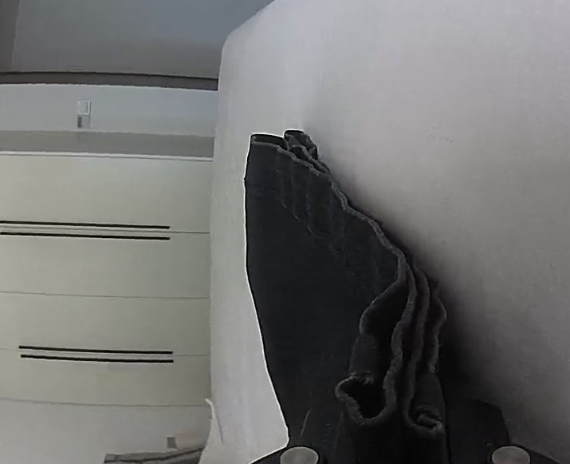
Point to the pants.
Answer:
(328, 271)

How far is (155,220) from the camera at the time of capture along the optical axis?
2.682 metres

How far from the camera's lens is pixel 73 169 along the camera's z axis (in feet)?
8.213

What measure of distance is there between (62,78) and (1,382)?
6.518 feet

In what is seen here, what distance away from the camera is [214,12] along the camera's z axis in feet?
11.268

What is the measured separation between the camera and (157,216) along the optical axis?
267.2 cm

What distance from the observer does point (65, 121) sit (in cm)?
288.8

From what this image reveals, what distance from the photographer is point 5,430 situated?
270.7cm

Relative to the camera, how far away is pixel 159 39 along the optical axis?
3.446 meters

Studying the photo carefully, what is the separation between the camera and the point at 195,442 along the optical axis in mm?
2919

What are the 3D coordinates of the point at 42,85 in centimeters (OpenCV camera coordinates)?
(-160.6, -90.9, 281.2)

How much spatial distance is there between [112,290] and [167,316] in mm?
372

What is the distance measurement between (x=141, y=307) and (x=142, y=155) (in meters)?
0.888

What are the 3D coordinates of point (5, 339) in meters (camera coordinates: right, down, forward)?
(-1.844, 0.640, 2.760)

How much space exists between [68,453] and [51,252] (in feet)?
3.982
